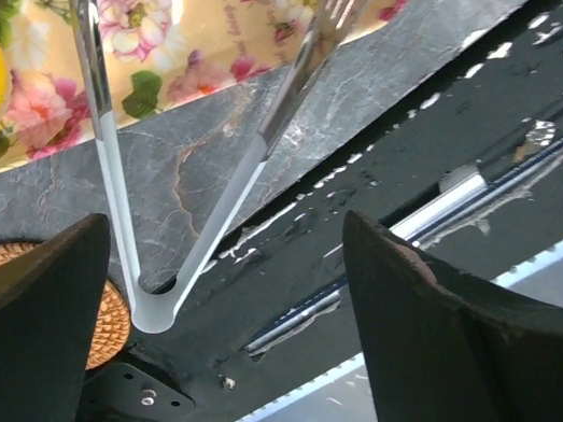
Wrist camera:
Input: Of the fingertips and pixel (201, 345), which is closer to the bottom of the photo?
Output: pixel (201, 345)
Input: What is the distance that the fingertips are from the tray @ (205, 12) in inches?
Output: ~3.4 inches
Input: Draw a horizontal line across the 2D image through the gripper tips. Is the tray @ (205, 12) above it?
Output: yes
